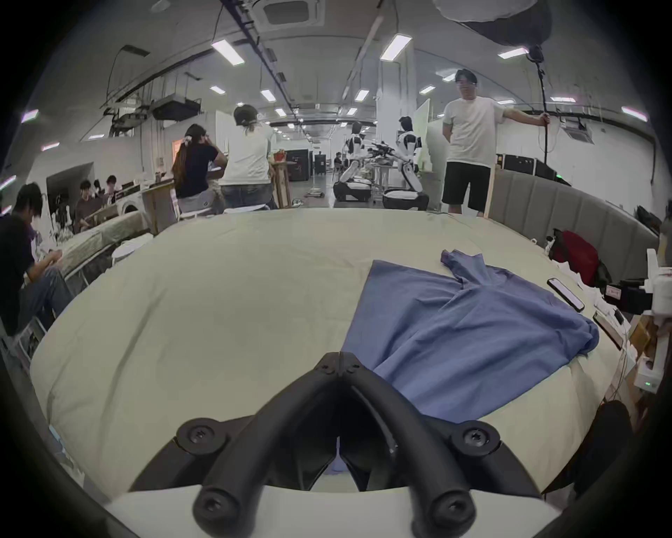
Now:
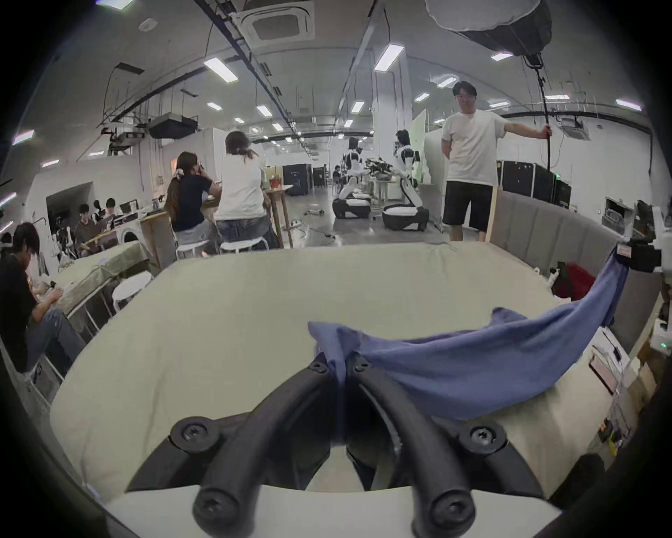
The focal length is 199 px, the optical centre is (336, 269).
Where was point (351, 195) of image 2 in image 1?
[352, 180]
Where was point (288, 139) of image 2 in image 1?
[290, 125]
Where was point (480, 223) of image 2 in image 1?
[479, 204]
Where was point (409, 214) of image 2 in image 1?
[410, 197]
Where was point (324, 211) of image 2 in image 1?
[325, 194]
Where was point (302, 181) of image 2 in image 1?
[303, 167]
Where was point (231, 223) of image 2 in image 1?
[236, 188]
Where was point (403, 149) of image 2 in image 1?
[406, 135]
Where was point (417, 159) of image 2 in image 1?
[419, 145]
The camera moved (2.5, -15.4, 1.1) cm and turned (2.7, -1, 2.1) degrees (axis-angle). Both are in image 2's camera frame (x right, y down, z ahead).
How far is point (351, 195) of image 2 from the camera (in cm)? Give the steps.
In image 1: (352, 180)
Lens distortion: small
Without the rotation = (352, 180) rotated by (-2.7, 1, -2.1) degrees = (352, 190)
Parallax in y = 190 - 195 = -5 px, too small to triangulate
Depth by eye: about 388.2 cm
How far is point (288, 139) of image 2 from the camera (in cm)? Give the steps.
In image 1: (290, 125)
Lens distortion: too large to triangulate
Depth by eye: about 644.8 cm
